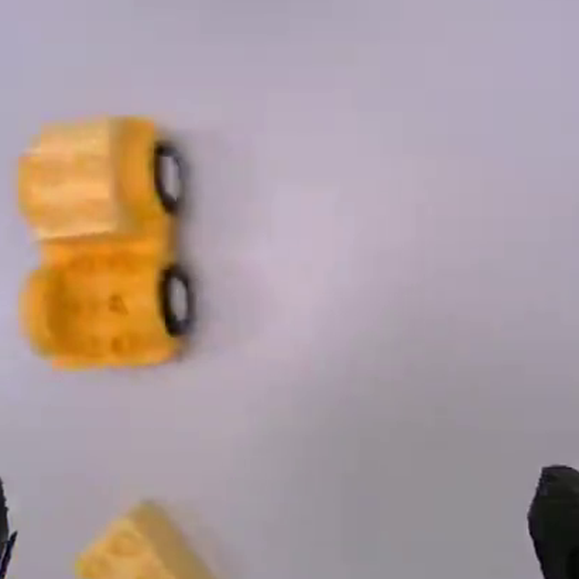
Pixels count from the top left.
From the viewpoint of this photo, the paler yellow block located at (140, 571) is 20.5 cm away.
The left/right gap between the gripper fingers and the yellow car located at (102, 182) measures 6.0 cm to the left.
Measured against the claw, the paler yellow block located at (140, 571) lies left.
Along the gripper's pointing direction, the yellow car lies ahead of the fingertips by 12.2 cm.
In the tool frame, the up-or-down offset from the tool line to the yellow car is 2.5 cm up.
